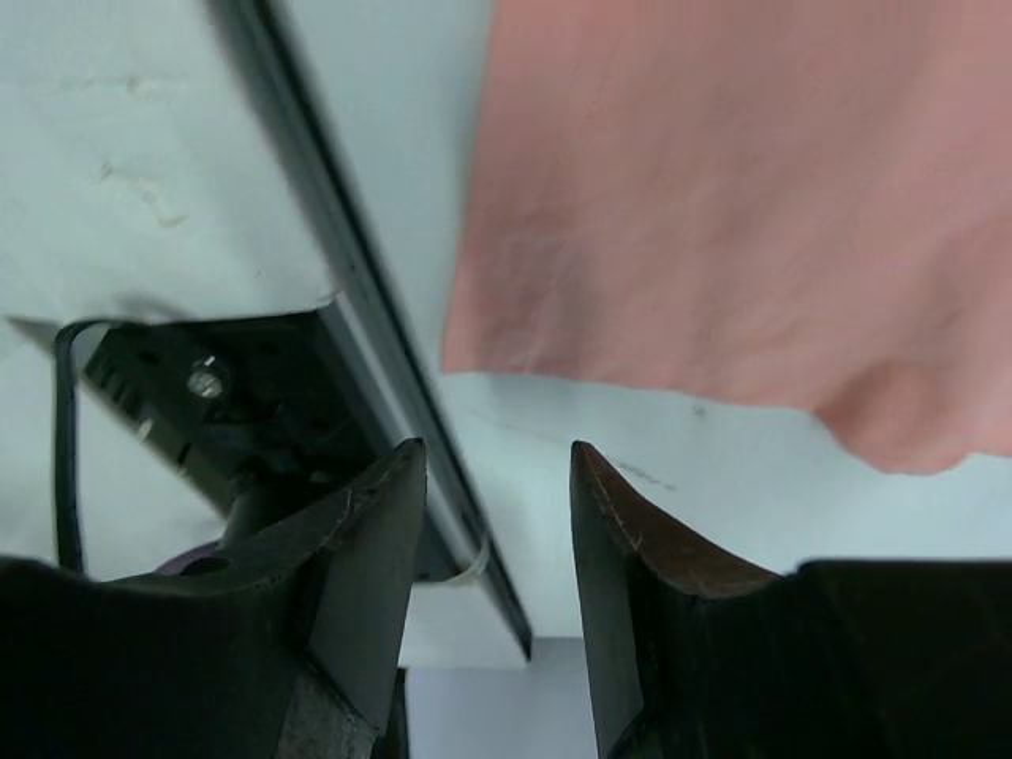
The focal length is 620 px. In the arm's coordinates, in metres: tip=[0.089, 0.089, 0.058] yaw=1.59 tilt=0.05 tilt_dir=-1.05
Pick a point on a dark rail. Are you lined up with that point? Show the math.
Dark rail: pixel (356, 301)
Going straight down, the gripper lands at: (509, 303)
Error right in the picture ~ -0.046 m
Error up in the picture ~ 0.000 m
Picture right, in the arm's axes = (cos(yaw), sin(yaw)) = (cos(1.59), sin(1.59)) = (-0.019, 1.000)
Picture up, in the arm's axes = (-sin(yaw), cos(yaw)) = (-1.000, -0.019)
Move = error right * picture right + error up * picture up = -0.046 * (-0.019, 1.000) + 0.000 * (-1.000, -0.019) = (0.001, -0.046) m
Goal = tip + move = (0.089, 0.089) + (0.001, -0.046) = (0.090, 0.043) m
Distance to move = sqrt(0.001**2 + (-0.046)**2) = 0.046 m
Lined up (within 0.02 m)? 0.046 >= 0.02, so no
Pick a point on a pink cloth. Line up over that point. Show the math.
Pink cloth: pixel (743, 206)
Going straight down, the gripper lands at: (509, 303)
Error right in the picture ~ 0.058 m
Error up in the picture ~ 0.036 m
Picture right, in the arm's axes = (cos(yaw), sin(yaw)) = (cos(1.59), sin(1.59)) = (-0.019, 1.000)
Picture up, in the arm's axes = (-sin(yaw), cos(yaw)) = (-1.000, -0.019)
Move = error right * picture right + error up * picture up = 0.058 * (-0.019, 1.000) + 0.036 * (-1.000, -0.019) = (-0.037, 0.057) m
Goal = tip + move = (0.089, 0.089) + (-0.037, 0.057) = (0.052, 0.146) m
Distance to move = sqrt((-0.037)**2 + 0.057**2) = 0.068 m
Lined up before the move (within 0.02 m)? 0.068 >= 0.02, so no
